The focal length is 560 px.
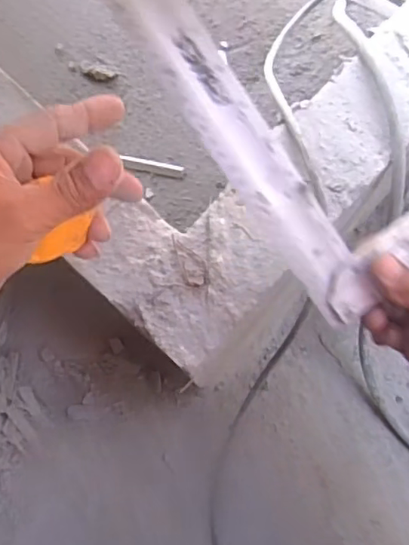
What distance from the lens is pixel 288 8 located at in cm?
77.7

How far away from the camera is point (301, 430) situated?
2.108 ft

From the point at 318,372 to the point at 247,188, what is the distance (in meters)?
0.351

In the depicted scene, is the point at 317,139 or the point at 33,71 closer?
the point at 317,139

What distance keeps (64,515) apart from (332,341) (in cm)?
37.5

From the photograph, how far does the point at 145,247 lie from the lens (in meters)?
0.508

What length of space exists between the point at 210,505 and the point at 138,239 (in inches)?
12.88

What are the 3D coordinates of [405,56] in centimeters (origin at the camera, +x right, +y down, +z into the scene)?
(19.1, -20.2, 54.1)

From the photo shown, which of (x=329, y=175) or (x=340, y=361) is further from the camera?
(x=340, y=361)

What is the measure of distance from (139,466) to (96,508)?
2.68 inches

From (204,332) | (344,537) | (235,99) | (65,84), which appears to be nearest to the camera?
(235,99)

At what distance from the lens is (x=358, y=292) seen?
1.232 feet

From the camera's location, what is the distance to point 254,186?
1.207 ft

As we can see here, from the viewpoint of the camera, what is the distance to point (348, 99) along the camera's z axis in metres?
0.532

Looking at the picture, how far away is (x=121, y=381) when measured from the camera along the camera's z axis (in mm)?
665

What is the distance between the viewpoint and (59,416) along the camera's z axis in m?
0.655

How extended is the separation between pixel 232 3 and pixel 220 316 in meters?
0.498

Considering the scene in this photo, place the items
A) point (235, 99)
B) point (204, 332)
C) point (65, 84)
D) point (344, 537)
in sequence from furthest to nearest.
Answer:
point (65, 84)
point (344, 537)
point (204, 332)
point (235, 99)

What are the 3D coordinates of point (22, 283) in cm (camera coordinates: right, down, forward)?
(-21.3, 1.7, 68.1)

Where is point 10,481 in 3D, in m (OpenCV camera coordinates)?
(-0.223, 0.242, 0.638)

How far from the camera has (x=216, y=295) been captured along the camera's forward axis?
48.6cm

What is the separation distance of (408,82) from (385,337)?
27.7 centimetres

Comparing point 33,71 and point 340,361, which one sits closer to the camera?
point 340,361
